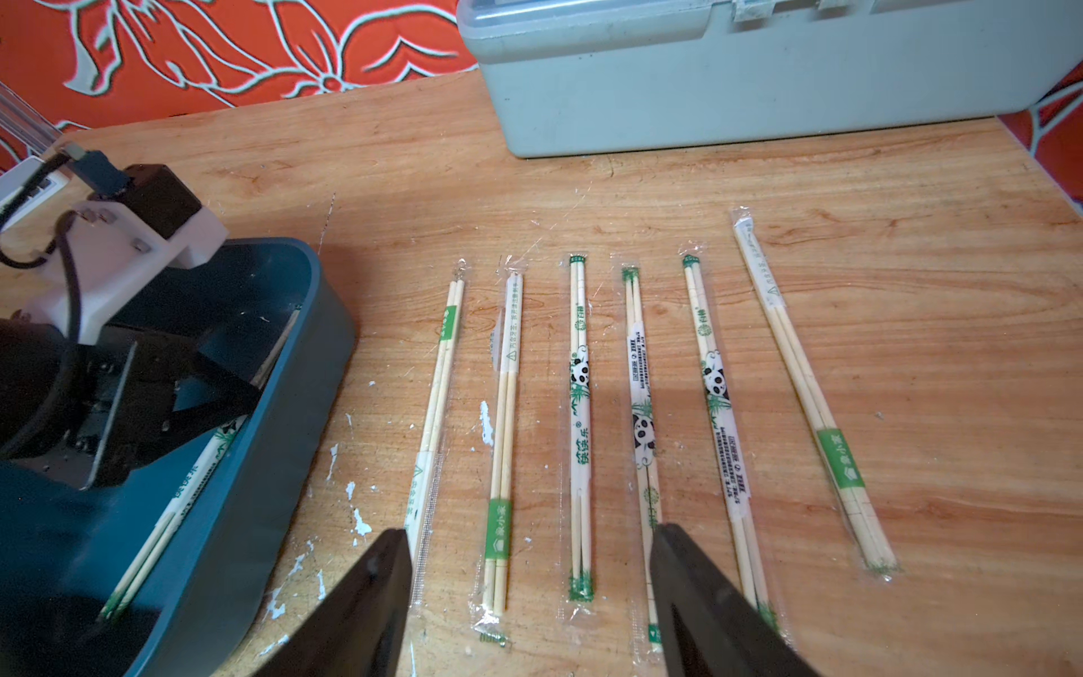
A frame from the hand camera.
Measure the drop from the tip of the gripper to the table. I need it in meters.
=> 0.120 m
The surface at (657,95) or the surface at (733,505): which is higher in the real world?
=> The surface at (657,95)
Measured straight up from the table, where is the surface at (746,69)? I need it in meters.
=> 0.066 m
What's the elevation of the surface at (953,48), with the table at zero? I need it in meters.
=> 0.063 m
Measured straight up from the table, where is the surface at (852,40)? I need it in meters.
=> 0.077 m
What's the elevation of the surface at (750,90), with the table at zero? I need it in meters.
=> 0.051 m
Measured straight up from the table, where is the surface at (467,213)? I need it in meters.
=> 0.000 m
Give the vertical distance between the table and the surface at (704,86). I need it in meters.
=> 0.057 m
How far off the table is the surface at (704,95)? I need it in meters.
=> 0.051 m
